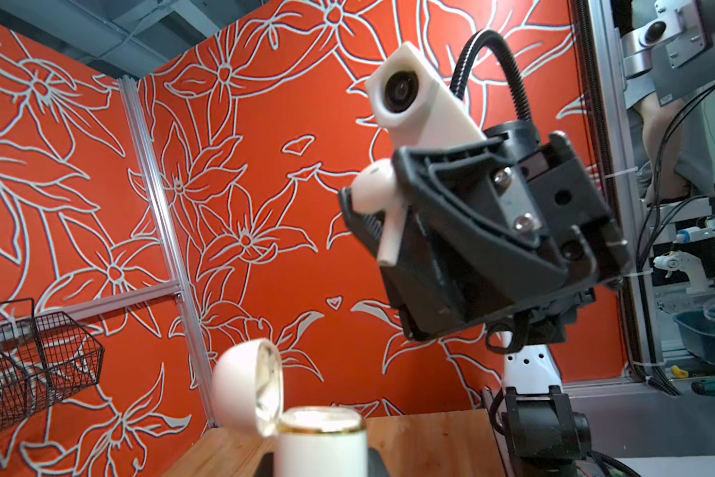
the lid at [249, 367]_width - 2.0 centimetres
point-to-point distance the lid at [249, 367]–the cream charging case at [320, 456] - 2.6 centimetres
